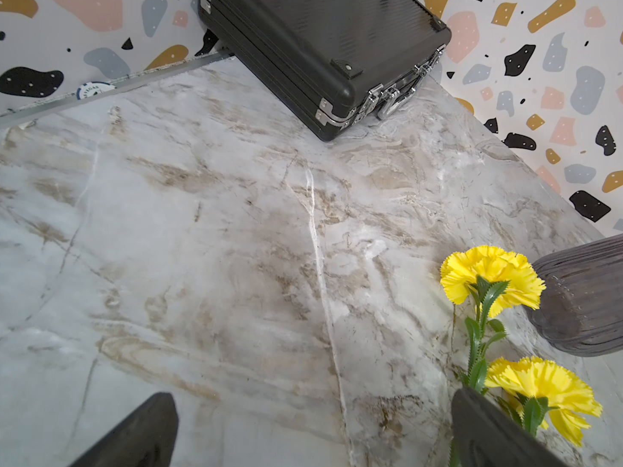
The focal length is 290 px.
How far must I translate sideways so my jaws align with the black case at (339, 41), in m?

right 0.026 m

How far forward, along the gripper's axis, is the black case from the tips of the jaws, in m?

~0.278 m

In the gripper frame, how far must I translate up or down so I'm aligned with the black case, in m?

up 0.125 m

